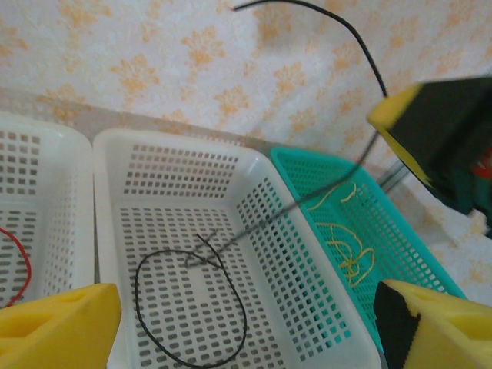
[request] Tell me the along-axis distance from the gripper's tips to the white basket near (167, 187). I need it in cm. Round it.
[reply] 33
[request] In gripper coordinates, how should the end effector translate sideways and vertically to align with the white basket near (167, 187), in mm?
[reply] left: 118 / down: 129
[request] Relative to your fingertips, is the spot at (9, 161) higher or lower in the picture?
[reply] higher
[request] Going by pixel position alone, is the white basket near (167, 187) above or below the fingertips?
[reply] above
